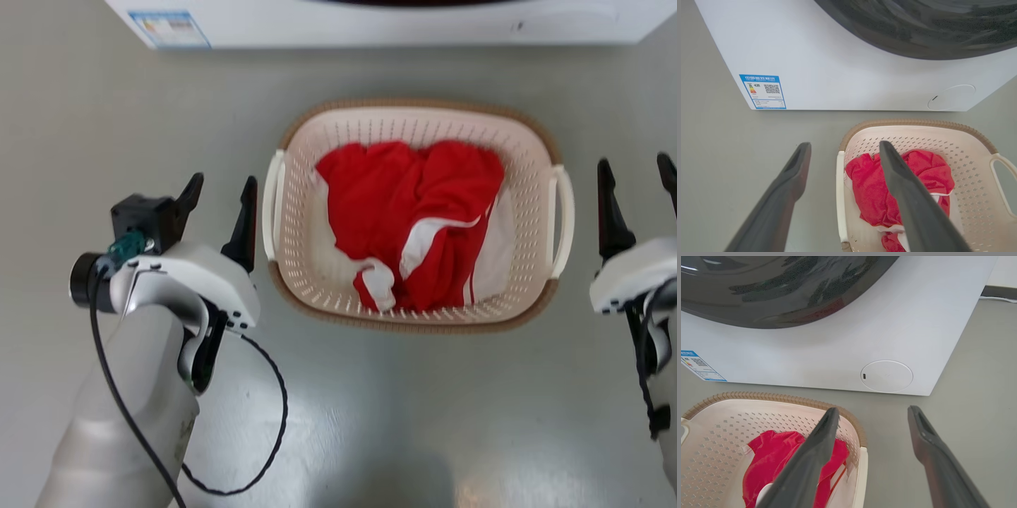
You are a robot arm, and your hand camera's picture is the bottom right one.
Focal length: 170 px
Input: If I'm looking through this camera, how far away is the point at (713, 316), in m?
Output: That's 0.223 meters.
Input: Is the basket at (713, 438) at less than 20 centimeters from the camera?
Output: no
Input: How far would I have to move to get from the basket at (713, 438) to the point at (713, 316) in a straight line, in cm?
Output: Approximately 20.9 centimeters.
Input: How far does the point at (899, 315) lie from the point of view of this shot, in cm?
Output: Depth: 19.3 centimeters.
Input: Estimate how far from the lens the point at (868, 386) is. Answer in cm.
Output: It's about 34.6 centimeters away.
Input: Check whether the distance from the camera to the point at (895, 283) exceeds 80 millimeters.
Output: yes
